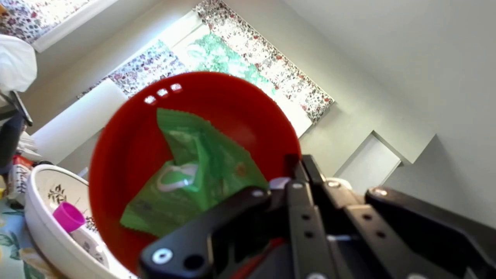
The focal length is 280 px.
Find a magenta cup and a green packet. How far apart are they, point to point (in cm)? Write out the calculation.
Magenta cup: at (68, 215), depth ~ 52.0 cm
Green packet: at (179, 202), depth ~ 15.9 cm
Gap in the image plane ~ 31.0 cm
Depth gap = 52.0 - 15.9 = 36.1 cm
Straight-line distance = sqrt(gap in the image plane**2 + depth gap**2) = sqrt(31.0**2 + 36.1**2) = 47.6 cm
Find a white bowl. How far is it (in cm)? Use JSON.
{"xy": [55, 186], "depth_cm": 58.8}
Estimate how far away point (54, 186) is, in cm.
58.0
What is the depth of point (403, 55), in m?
1.95
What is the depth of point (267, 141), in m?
0.20
